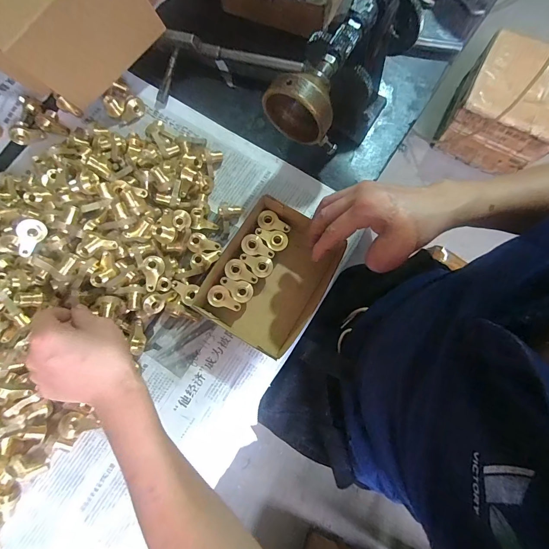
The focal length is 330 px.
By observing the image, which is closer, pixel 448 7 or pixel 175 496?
pixel 175 496

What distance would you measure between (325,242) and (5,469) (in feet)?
1.348

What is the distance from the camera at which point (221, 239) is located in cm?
43.5

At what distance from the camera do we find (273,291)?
0.423 metres

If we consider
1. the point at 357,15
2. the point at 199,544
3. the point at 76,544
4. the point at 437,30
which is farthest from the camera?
the point at 437,30

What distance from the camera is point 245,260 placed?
403mm

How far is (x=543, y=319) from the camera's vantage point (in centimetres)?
19.3

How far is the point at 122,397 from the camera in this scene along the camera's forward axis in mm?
281

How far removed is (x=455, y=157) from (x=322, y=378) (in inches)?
39.31

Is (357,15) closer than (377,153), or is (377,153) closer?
(357,15)

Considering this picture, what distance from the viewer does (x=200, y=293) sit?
15.60 inches

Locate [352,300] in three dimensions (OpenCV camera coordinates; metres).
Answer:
(0.125, 0.042, 0.530)

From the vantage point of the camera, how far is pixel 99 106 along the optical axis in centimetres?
47.3

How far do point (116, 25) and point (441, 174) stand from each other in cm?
103.5

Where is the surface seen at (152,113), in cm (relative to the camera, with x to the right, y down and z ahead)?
(-17.7, -23.3, 47.8)

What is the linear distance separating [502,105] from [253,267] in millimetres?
936

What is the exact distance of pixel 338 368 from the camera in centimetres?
48.0

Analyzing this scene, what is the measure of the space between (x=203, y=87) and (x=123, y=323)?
0.348m

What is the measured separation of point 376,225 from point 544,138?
975mm

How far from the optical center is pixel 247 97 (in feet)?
1.598

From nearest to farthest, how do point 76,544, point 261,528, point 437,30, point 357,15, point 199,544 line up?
point 199,544 → point 357,15 → point 76,544 → point 437,30 → point 261,528

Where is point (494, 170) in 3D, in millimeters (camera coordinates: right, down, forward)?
(727, -344, 1092)
